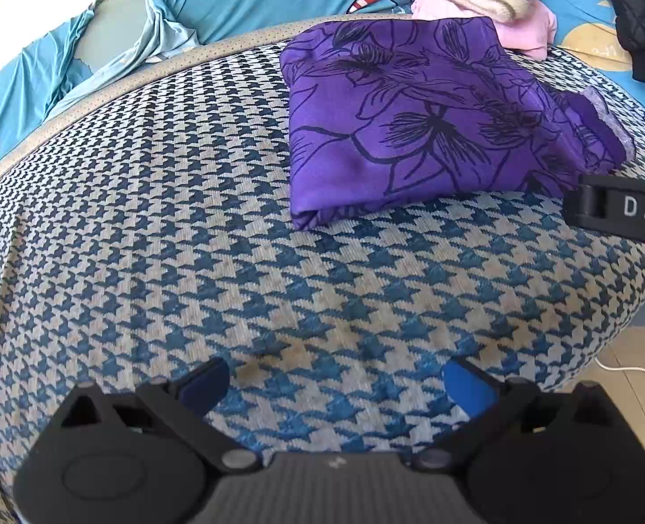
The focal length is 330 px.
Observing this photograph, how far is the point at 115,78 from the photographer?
0.369 m

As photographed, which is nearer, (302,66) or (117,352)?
(117,352)

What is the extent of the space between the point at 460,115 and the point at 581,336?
6.44 inches

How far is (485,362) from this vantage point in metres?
0.150

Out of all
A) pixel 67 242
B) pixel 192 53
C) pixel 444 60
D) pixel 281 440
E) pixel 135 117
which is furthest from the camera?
pixel 192 53

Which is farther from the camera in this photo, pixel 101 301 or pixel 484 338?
pixel 101 301

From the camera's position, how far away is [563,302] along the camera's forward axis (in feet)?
0.536

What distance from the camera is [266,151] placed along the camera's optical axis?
25.4 cm

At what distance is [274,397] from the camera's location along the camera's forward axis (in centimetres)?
14.7

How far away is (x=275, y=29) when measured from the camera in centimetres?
41.6

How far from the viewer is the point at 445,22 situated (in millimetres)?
261

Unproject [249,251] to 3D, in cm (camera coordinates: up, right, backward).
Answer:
(0.7, -4.4, -19.4)

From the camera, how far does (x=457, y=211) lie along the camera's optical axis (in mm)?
196

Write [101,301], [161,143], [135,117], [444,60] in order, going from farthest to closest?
[135,117] → [161,143] → [444,60] → [101,301]

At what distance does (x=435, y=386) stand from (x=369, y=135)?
0.486 ft

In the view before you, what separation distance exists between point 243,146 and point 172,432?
0.795 ft

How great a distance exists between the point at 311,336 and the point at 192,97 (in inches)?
12.49

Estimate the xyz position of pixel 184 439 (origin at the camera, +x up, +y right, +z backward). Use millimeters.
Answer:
(-39, -32, -62)

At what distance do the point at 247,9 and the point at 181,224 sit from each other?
16.30 inches

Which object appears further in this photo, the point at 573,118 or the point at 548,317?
the point at 573,118

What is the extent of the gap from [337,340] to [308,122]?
0.467ft

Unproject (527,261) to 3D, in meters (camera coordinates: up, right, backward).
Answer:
(0.002, 0.126, -0.175)

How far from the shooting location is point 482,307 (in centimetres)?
16.4
